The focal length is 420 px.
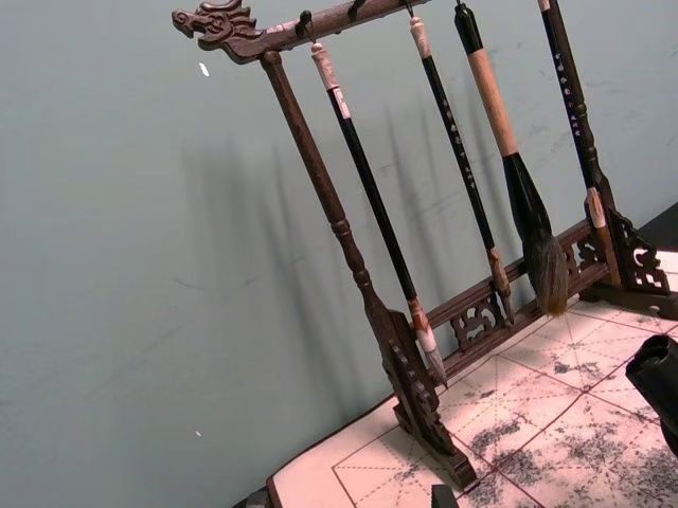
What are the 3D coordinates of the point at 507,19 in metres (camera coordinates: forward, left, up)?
(0.430, -0.174, 0.237)

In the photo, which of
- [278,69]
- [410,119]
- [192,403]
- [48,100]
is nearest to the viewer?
[278,69]

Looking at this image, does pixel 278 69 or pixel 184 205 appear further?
pixel 184 205

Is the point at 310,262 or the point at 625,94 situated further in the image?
the point at 625,94

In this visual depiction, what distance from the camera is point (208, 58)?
340mm

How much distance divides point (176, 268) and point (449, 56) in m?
0.33

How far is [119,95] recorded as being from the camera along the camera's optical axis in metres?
0.32

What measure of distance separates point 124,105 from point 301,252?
186mm

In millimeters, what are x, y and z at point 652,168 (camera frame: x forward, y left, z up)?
(519, -391, 99)

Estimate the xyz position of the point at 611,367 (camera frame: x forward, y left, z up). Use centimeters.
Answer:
(27.4, -17.9, -8.0)

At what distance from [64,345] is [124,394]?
0.203 ft

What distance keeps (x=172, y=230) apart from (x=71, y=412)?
167 mm

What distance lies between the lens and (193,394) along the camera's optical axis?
1.191 ft

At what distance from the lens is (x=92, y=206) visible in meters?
0.32

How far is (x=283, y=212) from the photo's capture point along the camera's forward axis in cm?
37.3

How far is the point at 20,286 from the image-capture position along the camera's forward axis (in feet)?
1.02

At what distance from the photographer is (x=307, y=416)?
1.295ft

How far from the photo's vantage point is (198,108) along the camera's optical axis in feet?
1.12

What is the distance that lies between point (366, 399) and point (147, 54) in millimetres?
358

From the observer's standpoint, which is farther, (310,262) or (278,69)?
(310,262)

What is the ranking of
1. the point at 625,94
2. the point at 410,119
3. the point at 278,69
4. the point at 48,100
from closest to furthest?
the point at 278,69 → the point at 48,100 → the point at 410,119 → the point at 625,94

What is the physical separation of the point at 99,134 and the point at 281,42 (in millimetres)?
168

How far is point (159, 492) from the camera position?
35.9 centimetres
